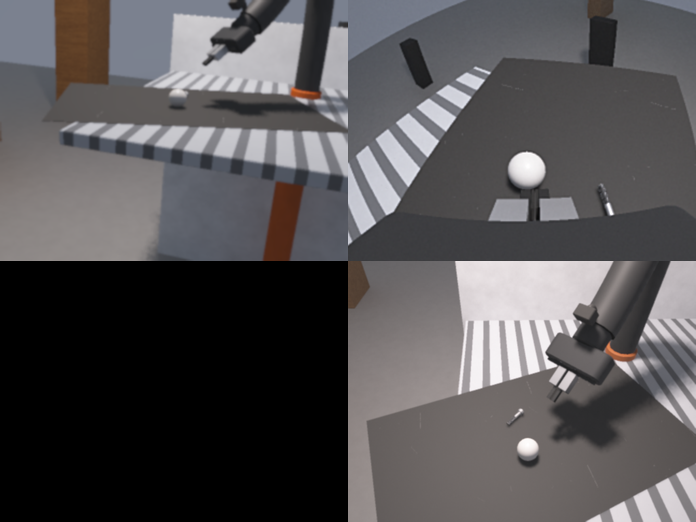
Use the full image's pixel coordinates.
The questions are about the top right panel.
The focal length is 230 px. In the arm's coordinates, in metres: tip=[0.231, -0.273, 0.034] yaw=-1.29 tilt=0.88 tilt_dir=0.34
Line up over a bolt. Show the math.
Bolt: at (606, 200)
Spot straight below the gripper: (544, 236)
Offset right in the picture ≈ 0.069 m
Offset up in the picture ≈ 0.031 m
Picture right, in the arm's axes = (cos(yaw), sin(yaw)) = (cos(-1.29), sin(-1.29)) = (0.277, -0.961)
Picture up, in the arm's axes = (-sin(yaw), cos(yaw)) = (0.961, 0.277)
Move = offset right × picture right + offset up × picture up = 0.069 × (0.277, -0.961) + 0.031 × (0.961, 0.277) = (0.049, -0.058) m
New position = tip + move = (0.231, -0.273) + (0.049, -0.058) = (0.280, -0.331) m
Distance to move = √(0.049² + (-0.058)²) = 0.076 m
Lined up already (within 0.02 m)? 0.076 ≥ 0.02, so no
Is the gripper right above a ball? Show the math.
Ball: at (526, 171)
Spot straight below the gripper: (544, 236)
Offset right in the picture ≈ -0.014 m
Offset up in the picture ≈ 0.060 m
Picture right, in the arm's axes = (cos(yaw), sin(yaw)) = (cos(-1.29), sin(-1.29)) = (0.277, -0.961)
Picture up, in the arm's axes = (-sin(yaw), cos(yaw)) = (0.961, 0.277)
Move = offset right × picture right + offset up × picture up = -0.014 × (0.277, -0.961) + 0.060 × (0.961, 0.277) = (0.054, 0.030) m
New position = tip + move = (0.231, -0.273) + (0.054, 0.030) = (0.285, -0.243) m
Distance to move = √(0.054² + 0.030²) = 0.062 m
Lined up (within 0.02 m)? 0.062 ≥ 0.02, so no
